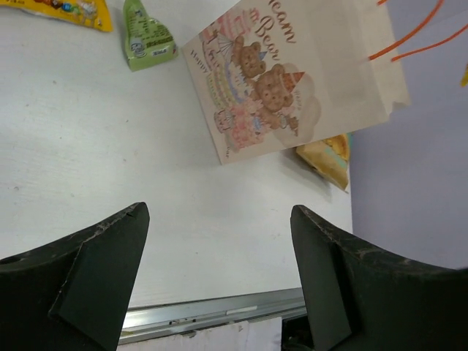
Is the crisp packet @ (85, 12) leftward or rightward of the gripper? left
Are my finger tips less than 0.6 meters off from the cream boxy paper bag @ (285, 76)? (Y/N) Y
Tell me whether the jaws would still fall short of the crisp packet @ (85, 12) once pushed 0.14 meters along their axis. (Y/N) Y
